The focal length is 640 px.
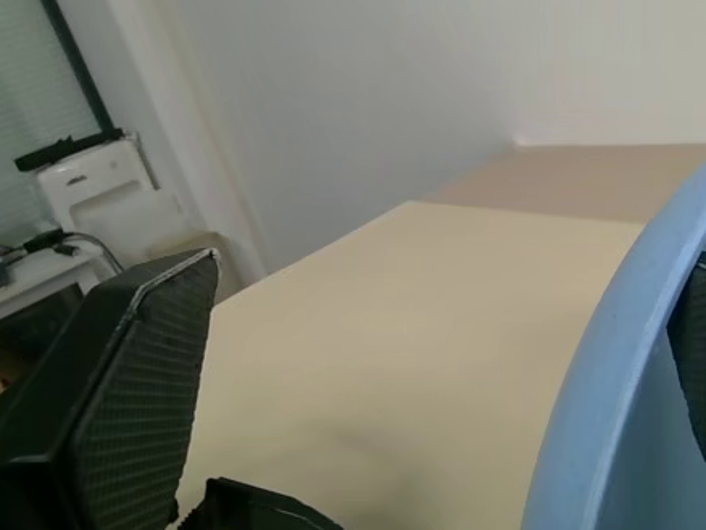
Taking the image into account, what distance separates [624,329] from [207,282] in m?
0.06

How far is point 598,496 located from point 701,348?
2.5 centimetres

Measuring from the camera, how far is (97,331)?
0.224ft

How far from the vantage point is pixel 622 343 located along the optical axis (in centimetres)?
8.0

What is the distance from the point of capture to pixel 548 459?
0.08m

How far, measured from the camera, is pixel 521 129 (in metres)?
0.85

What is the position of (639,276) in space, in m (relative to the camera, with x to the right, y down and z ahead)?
(0.039, 0.002, 0.086)

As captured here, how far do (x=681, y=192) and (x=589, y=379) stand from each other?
3.4 cm

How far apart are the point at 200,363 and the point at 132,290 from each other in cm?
2.3

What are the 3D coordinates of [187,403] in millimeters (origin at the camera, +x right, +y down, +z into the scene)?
(-22, 18, 87)

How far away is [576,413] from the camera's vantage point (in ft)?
0.26

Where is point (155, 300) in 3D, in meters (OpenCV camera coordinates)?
(-0.023, 0.004, 0.076)

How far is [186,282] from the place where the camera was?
0.287 ft

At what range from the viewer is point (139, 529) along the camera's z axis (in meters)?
0.07

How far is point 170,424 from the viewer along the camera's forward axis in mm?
80

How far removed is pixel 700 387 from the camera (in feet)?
0.27

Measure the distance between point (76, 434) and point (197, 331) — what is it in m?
0.03
